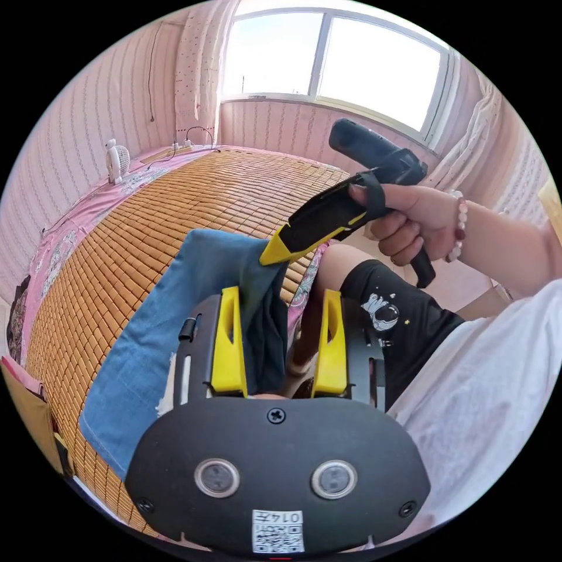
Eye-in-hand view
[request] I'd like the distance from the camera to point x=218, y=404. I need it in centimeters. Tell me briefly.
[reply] Close to 4.6 centimeters.
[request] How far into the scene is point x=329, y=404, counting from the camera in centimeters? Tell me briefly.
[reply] 4.8 centimeters, roughly.
